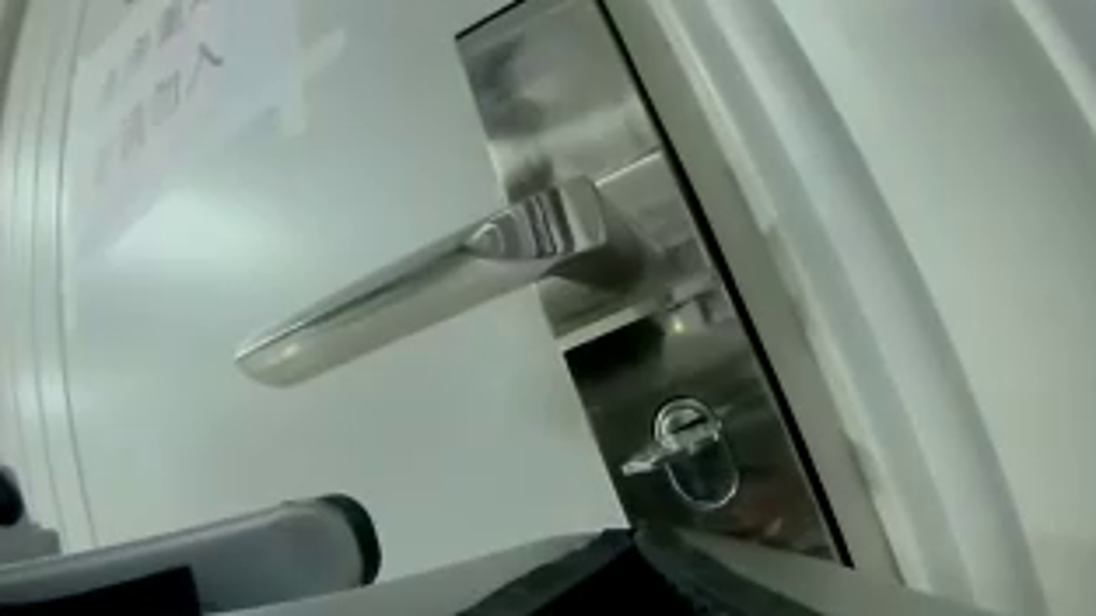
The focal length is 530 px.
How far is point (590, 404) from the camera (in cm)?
18.1
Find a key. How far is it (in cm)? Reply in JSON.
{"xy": [691, 449], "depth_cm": 16.8}
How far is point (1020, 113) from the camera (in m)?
0.119
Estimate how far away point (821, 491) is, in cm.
16.0
